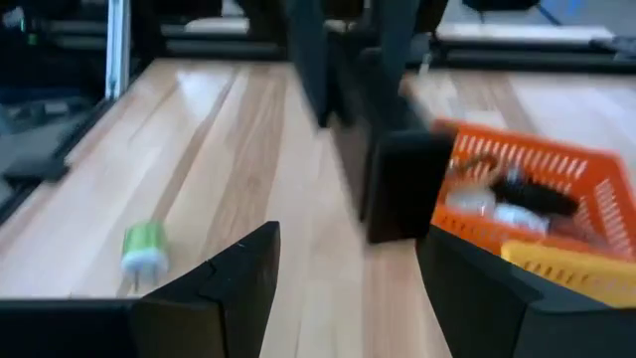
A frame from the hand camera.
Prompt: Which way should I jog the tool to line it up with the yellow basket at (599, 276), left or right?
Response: right

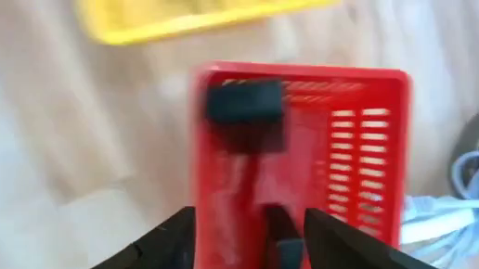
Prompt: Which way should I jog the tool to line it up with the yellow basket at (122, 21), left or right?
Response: left

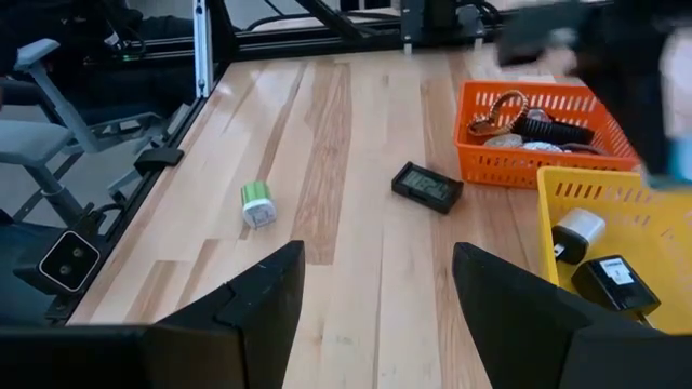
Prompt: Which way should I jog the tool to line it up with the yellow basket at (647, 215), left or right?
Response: right

